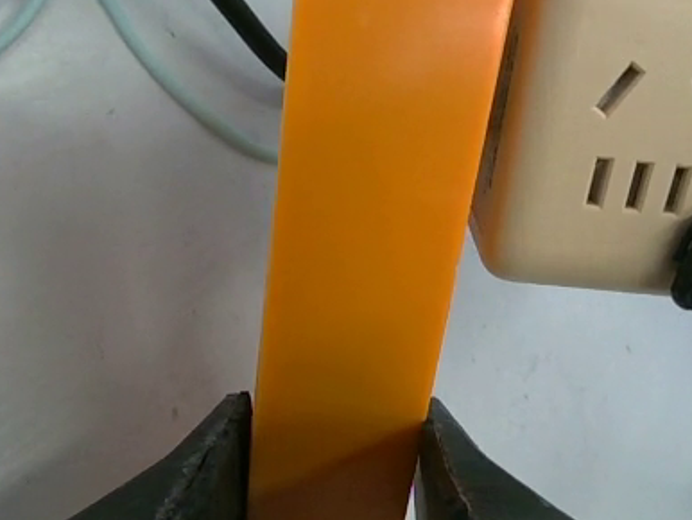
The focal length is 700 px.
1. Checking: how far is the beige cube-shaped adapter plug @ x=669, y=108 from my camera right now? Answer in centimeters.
Roughly 10.3 centimeters from the viewpoint.
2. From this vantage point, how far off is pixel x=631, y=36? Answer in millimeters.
I'd estimate 99 millimeters.
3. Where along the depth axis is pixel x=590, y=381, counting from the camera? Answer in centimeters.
About 34.7 centimeters.
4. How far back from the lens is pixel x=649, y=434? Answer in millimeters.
About 392 millimeters.
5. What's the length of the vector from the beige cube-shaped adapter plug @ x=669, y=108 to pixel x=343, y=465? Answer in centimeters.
It's about 7.9 centimeters.
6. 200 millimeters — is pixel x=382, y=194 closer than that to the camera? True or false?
True
